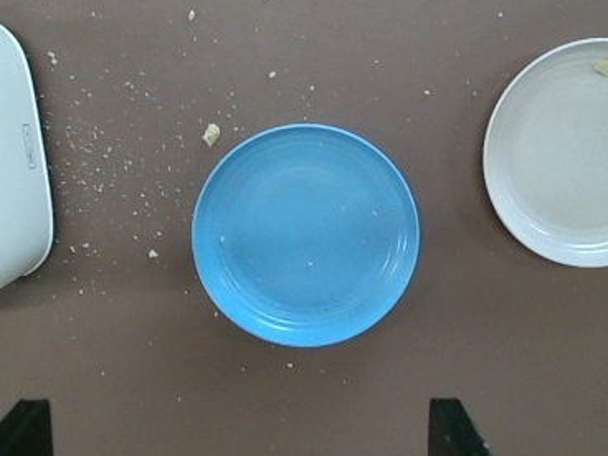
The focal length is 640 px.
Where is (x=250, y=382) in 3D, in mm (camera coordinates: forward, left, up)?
(609, 50, -142)

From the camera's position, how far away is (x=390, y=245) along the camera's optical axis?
1.875 ft

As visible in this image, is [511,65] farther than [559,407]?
No

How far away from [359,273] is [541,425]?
0.227 metres

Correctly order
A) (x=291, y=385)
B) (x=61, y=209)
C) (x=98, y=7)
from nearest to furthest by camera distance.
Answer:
1. (x=98, y=7)
2. (x=61, y=209)
3. (x=291, y=385)

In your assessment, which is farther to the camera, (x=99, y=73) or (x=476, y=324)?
(x=476, y=324)

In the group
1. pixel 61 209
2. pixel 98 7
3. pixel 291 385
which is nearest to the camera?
pixel 98 7

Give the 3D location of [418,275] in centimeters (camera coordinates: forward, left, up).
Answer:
(59.0, -10.4, -4.2)

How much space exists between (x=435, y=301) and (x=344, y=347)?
0.093m

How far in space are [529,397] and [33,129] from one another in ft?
1.665

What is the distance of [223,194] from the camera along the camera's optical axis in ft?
1.837

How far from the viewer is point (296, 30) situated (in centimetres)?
54.5

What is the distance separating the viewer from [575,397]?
616 millimetres

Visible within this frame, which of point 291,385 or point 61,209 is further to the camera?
point 291,385

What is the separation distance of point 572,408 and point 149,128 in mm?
468

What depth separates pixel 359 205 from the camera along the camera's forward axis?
0.569m

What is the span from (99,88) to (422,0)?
0.959 ft

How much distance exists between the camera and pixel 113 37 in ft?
1.780

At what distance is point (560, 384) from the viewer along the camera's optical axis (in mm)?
613

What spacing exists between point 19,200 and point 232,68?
20.8cm

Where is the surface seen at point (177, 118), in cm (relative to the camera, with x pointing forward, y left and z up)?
(55.8, 11.2, 9.8)

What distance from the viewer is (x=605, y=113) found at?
0.557m

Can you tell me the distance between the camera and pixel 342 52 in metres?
0.550
